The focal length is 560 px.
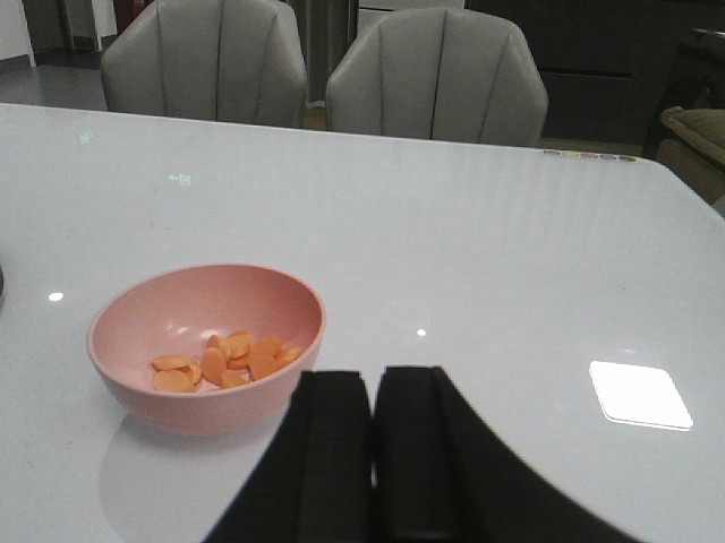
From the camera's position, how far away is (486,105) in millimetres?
1238

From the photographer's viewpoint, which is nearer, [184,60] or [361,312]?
[361,312]

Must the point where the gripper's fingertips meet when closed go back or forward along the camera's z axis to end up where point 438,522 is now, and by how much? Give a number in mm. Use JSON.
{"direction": "back", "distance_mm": 45}

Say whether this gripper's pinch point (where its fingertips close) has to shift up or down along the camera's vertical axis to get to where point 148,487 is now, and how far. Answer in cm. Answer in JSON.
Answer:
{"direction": "down", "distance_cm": 8.8}

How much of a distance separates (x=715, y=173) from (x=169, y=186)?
4.073 ft

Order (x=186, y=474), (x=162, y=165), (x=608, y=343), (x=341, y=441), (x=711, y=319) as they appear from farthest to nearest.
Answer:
1. (x=162, y=165)
2. (x=711, y=319)
3. (x=608, y=343)
4. (x=186, y=474)
5. (x=341, y=441)

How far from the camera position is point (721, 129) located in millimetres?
1342

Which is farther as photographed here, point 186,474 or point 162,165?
point 162,165

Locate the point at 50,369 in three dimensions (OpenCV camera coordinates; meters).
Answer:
(-0.204, 0.073, 0.371)

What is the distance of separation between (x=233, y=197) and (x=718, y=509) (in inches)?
20.70

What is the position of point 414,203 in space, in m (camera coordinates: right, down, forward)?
(0.065, -0.066, 0.661)

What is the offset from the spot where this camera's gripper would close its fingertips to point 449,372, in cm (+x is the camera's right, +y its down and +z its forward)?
(5.9, 4.7, 27.1)

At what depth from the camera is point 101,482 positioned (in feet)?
0.97

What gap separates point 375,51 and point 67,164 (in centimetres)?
75.0

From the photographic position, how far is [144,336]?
14.24 inches

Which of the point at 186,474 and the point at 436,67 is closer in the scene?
the point at 186,474

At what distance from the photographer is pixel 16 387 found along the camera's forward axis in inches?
13.98

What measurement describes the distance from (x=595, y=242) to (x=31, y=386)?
0.52 meters

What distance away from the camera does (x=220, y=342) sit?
1.236 feet

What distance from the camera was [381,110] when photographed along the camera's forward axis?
1275 millimetres

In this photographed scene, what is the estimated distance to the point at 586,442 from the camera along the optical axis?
1.114 ft

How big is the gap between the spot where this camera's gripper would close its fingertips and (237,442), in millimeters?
233

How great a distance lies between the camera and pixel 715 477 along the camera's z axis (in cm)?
32.1

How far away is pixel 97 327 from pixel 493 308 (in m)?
0.30

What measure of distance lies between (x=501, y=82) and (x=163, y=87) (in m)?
0.79

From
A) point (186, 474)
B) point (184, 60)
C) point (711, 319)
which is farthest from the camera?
point (184, 60)

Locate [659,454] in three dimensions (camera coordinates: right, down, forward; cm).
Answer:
(17.8, 11.6, 33.4)
